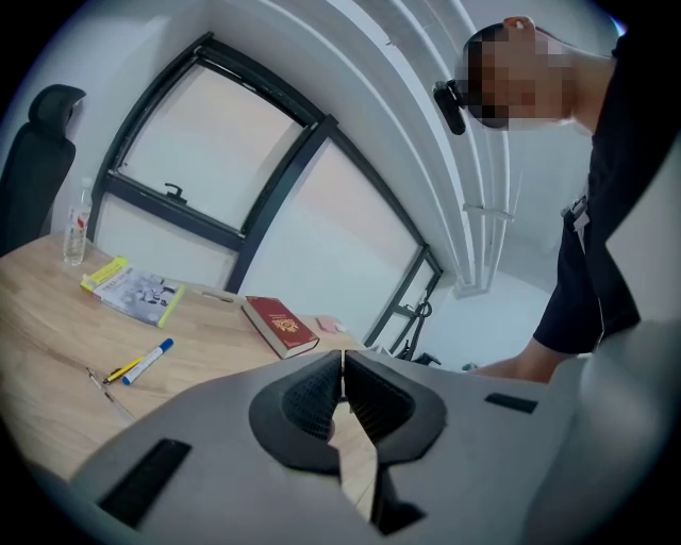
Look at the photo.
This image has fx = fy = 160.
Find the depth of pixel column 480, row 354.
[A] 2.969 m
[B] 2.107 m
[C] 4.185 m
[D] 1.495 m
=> B
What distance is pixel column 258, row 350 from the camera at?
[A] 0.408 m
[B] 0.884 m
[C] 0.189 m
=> A
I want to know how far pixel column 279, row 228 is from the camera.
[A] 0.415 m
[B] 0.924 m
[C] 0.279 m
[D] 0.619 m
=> B
